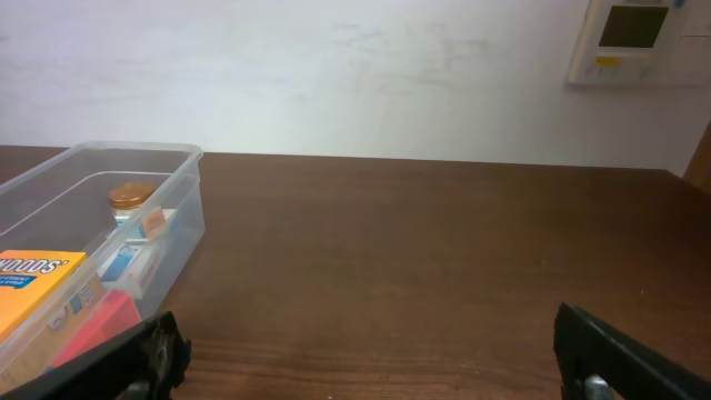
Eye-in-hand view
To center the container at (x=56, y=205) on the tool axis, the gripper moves 28 centimeters to the left and 7 centimeters down.
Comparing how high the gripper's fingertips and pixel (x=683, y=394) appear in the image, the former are higher.
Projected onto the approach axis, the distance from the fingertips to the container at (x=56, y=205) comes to 23 centimeters.
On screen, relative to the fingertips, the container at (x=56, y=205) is higher.
